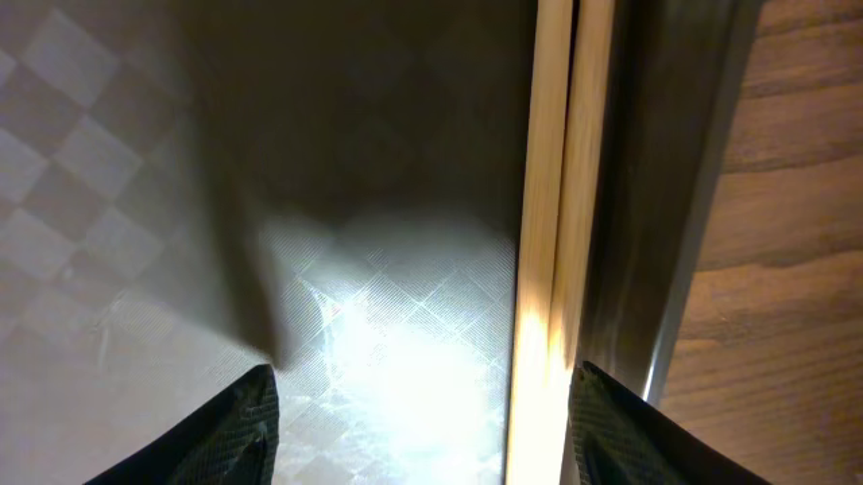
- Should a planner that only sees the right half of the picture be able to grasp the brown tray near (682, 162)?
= yes
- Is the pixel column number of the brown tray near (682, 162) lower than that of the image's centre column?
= no
